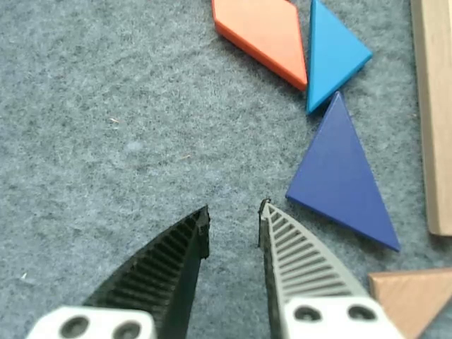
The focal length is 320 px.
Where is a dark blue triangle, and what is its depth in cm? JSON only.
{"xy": [333, 183], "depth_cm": 12.4}
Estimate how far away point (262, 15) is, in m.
0.134
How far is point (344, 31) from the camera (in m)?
0.129
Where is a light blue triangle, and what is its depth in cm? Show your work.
Position in the image: (340, 54)
Edges: (310, 57), (368, 59)
Size in pixels = √((368 − 310)² + (59 − 57)²) = 58 px
True size ≈ 2.3 cm
Depth = focal length × true size / size in pixels = 320 × 2.3 / 58 = 12.7 cm
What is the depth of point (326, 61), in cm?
12.9
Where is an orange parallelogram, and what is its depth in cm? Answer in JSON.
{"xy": [263, 27], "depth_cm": 13.3}
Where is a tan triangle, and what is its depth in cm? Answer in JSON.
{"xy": [412, 296], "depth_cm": 11.7}
